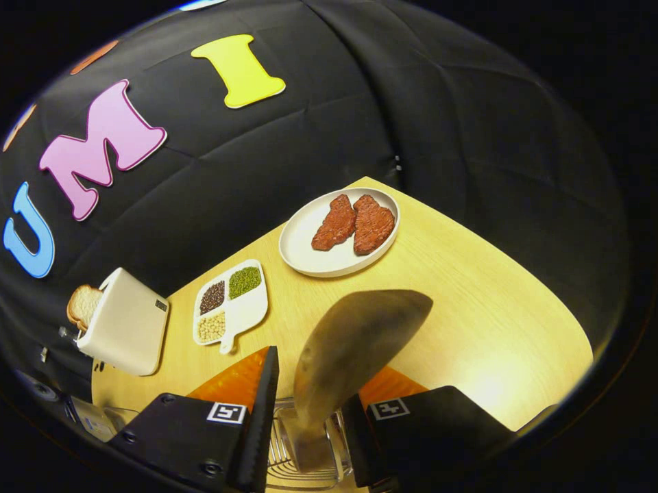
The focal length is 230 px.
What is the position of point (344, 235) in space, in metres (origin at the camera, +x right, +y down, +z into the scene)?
(0.024, -0.020, 0.343)

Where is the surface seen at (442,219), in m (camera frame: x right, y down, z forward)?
(0.179, -0.048, 0.310)

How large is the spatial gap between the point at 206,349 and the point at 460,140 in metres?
0.816

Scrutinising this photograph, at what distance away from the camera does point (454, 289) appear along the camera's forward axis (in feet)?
0.743

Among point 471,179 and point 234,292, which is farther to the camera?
point 471,179

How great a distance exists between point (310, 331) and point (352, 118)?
2.129 ft

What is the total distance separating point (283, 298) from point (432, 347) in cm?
21.7

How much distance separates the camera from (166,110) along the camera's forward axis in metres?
0.306

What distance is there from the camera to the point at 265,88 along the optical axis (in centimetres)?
40.2

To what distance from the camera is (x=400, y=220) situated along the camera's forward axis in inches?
13.49

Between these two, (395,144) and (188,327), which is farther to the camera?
(395,144)

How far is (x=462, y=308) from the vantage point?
205 millimetres

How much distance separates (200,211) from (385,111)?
2.189ft

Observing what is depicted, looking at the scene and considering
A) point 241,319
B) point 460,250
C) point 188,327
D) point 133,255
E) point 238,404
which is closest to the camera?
point 238,404

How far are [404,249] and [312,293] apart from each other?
0.146m

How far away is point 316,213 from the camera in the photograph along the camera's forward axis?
430mm

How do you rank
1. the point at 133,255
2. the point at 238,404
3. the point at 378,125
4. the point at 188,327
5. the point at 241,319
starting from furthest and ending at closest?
the point at 378,125 → the point at 133,255 → the point at 188,327 → the point at 241,319 → the point at 238,404

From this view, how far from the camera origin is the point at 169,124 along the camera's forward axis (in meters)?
0.332

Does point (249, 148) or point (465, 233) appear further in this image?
point (249, 148)

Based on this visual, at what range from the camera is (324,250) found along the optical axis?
342 mm

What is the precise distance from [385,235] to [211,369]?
34.1 cm

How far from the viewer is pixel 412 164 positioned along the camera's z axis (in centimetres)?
69.2

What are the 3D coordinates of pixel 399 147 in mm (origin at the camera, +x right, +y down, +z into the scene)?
(258, -391, 674)
